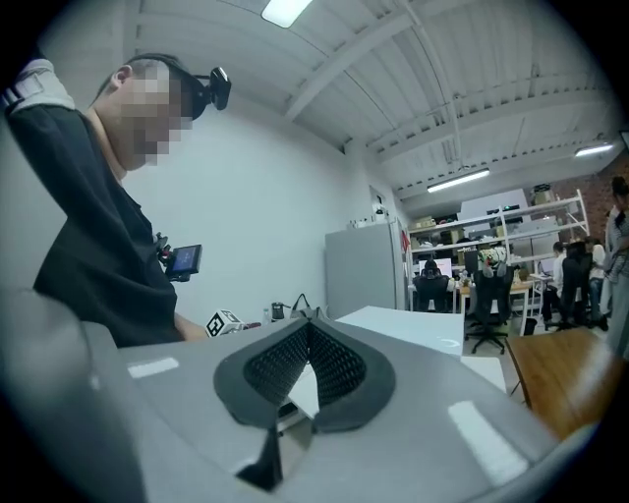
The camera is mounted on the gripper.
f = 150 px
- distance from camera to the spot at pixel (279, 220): 106.2 cm
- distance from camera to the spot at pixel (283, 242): 106.3 cm
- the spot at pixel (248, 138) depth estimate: 94.7 cm
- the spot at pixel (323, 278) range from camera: 126.7 cm
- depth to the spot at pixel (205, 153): 74.6 cm
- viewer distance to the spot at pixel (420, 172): 233.1 cm
